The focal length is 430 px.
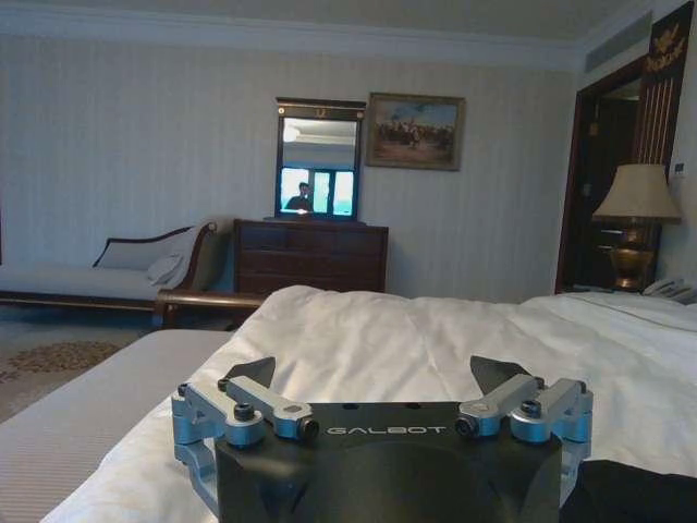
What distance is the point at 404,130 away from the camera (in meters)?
3.62

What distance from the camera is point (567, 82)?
3627mm

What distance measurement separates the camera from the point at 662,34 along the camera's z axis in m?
2.61

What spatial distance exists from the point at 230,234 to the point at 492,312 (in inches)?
90.84

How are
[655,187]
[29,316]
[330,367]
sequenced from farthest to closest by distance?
[29,316]
[655,187]
[330,367]

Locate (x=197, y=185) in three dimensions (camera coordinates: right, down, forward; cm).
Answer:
(-129.4, -68.9, 363.2)

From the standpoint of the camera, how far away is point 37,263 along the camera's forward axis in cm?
364.7

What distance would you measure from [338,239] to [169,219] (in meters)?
1.53

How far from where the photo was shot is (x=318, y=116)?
357.0 cm

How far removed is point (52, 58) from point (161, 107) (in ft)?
3.11

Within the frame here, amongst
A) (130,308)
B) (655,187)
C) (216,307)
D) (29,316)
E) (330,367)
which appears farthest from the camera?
(29,316)

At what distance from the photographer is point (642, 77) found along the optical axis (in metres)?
2.87

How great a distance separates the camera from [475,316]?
1413 millimetres

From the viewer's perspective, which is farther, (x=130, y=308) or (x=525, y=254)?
(x=525, y=254)

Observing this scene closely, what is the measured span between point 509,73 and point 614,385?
3.41 m

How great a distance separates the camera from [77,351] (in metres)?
2.64

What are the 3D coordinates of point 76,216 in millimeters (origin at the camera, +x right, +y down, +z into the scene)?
(-2327, -433, 3627)

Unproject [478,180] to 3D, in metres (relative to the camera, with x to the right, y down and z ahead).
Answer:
(1.101, -0.746, 3.691)

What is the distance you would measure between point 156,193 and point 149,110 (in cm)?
68.2

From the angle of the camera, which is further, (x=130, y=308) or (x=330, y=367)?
(x=130, y=308)

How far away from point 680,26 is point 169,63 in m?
3.56

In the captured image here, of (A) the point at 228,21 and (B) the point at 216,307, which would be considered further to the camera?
(A) the point at 228,21

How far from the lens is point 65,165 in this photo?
3581 millimetres
